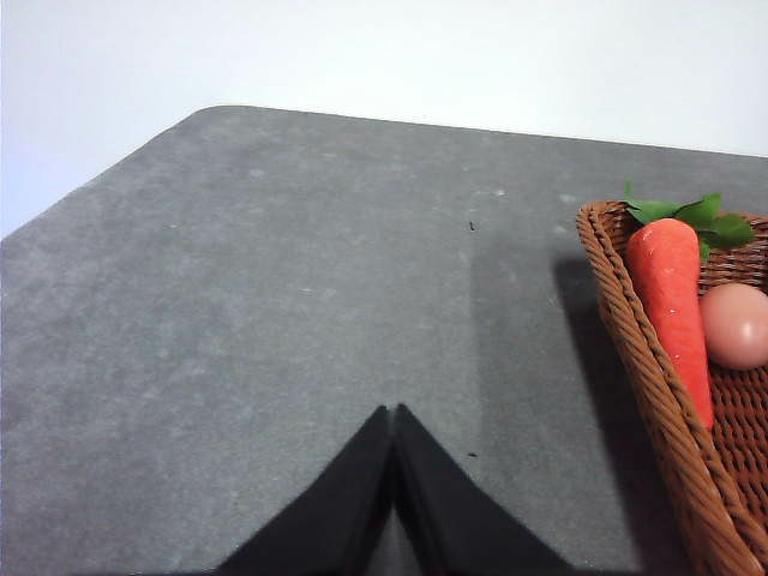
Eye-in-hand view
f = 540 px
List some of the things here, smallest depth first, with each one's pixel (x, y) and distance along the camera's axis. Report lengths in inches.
- brown wicker basket: [717, 480]; 7.3 in
- pink egg: [735, 316]; 11.8 in
- red toy carrot: [664, 256]; 12.7 in

